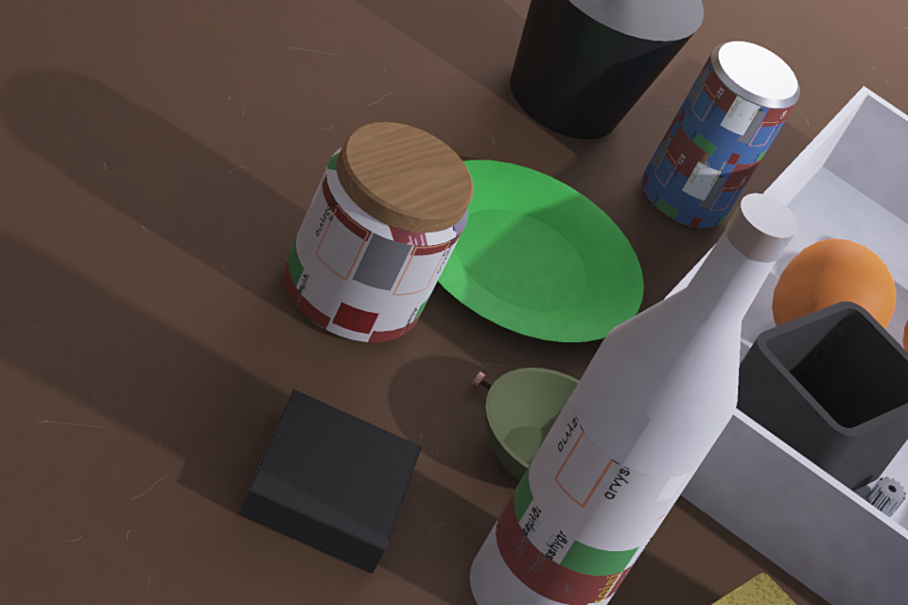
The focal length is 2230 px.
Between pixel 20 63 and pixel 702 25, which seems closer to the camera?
pixel 20 63

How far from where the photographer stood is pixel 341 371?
52.23 inches

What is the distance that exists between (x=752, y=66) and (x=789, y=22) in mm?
318

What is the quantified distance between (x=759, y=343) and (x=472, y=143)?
0.281 meters

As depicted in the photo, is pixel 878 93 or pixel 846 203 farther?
pixel 878 93

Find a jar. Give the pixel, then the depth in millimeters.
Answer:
[378,232], 1285 millimeters

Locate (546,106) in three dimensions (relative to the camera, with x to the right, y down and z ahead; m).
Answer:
(0.065, -0.138, 1.562)

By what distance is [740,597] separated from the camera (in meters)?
1.257

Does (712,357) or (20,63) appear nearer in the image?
(712,357)

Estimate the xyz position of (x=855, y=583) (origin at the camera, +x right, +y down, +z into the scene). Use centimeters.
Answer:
(23.8, 16.7, 132.2)

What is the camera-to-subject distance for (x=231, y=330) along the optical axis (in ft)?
4.320

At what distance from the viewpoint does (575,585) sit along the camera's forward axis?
3.913 feet

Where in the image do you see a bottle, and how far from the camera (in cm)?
[632,430], 111.7 cm

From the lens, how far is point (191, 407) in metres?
1.261

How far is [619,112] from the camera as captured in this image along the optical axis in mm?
1568

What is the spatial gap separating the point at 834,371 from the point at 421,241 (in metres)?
0.316

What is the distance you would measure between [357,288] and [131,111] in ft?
0.716

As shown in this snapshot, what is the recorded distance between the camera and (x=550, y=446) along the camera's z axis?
116.9 cm

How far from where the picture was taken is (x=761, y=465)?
1317 mm
